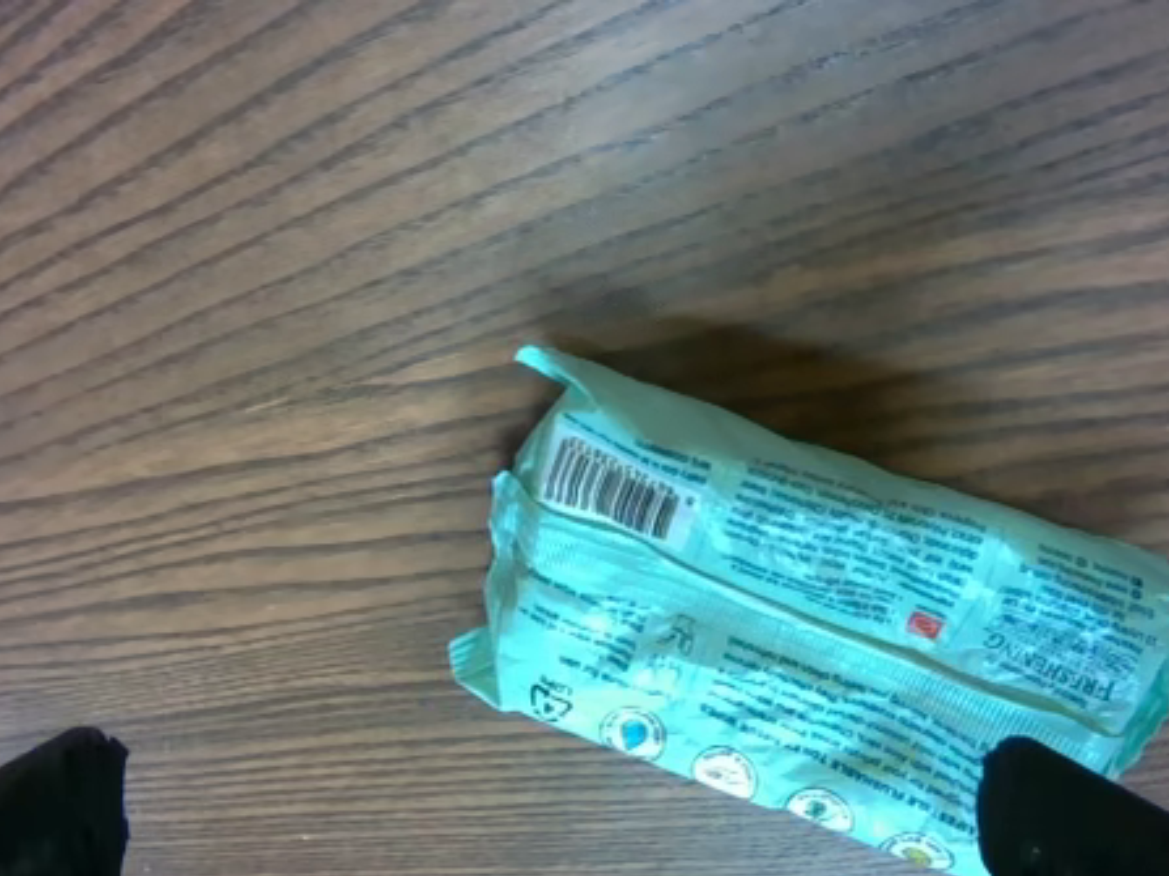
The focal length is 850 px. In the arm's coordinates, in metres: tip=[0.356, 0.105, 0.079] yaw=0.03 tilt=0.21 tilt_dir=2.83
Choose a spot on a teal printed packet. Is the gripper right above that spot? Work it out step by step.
Teal printed packet: pixel (785, 618)
Going straight down, the gripper lands at: (640, 548)
Offset right in the image ≈ 0.026 m
Offset up in the image ≈ -0.010 m
Image right, in the arm's axes = (cos(yaw), sin(yaw)) = (cos(0.03), sin(0.03)) = (1.000, 0.030)
Image up, in the arm's axes = (-sin(yaw), cos(yaw)) = (-0.030, 1.000)
Move = offset right × image right + offset up × image up = 0.026 × (1.000, 0.030) + (-0.010) × (-0.030, 1.000) = (0.026, -0.009) m
Goal = tip + move = (0.356, 0.105) + (0.026, -0.009) = (0.382, 0.096) m
Distance to move = √(0.026² + (-0.009)²) = 0.028 m
Lined up (within 0.02 m)? 0.028 ≥ 0.02, so no
